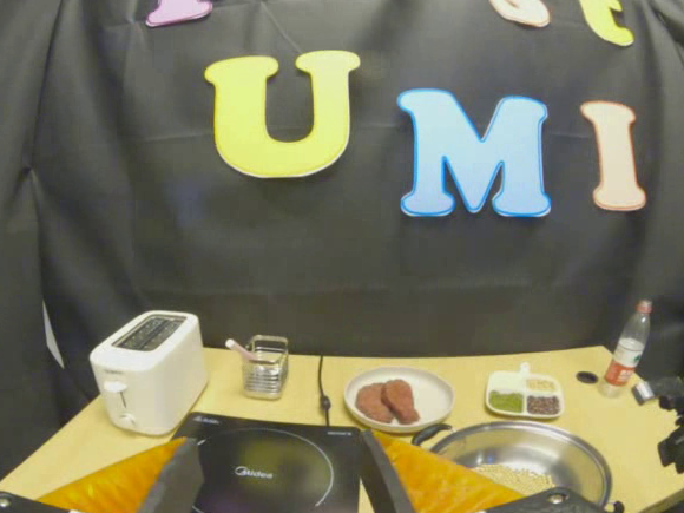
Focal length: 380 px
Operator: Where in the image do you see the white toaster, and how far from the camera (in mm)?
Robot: (146, 372), 492 mm
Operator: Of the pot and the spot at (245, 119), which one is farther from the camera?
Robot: Of the pair the spot at (245, 119) and the pot, the one farther out is the spot at (245, 119).
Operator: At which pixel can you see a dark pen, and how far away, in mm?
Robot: I don't see the dark pen anywhere in the frame.
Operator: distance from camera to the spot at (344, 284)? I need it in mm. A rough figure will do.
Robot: The spot at (344, 284) is at a depth of 878 mm.
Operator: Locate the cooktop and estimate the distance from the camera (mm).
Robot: (269, 500), 368 mm
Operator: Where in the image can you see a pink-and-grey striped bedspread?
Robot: I can't find the pink-and-grey striped bedspread in this picture.
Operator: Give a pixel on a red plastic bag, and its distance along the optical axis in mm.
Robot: There isn't a red plastic bag in this view.
